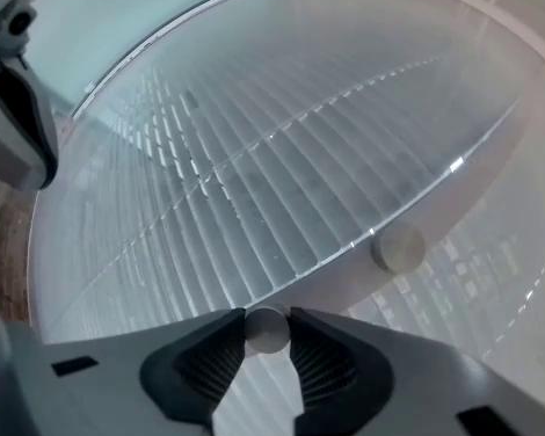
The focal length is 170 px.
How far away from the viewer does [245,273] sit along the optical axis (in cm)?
16.1

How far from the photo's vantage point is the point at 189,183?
0.209 meters

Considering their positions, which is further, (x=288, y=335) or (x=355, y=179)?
(x=355, y=179)

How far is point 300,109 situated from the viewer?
7.86 inches

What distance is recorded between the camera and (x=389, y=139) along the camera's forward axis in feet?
0.535

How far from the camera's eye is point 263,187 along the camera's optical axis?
0.182 m

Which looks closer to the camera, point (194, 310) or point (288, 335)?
point (288, 335)

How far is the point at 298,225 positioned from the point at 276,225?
0.83 inches

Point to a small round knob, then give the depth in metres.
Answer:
(267, 329), 0.099 metres

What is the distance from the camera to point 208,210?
19.1 centimetres

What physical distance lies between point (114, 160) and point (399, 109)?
0.501 metres

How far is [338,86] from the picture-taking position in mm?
198

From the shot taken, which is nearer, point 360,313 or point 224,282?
point 360,313

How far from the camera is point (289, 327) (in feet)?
0.321

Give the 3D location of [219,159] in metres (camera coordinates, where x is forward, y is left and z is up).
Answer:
(0.207, 0.065, 0.073)

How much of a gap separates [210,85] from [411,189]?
1.122 feet

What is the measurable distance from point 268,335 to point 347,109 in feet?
0.792

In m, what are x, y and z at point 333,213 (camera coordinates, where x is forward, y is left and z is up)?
(0.157, -0.056, 0.004)
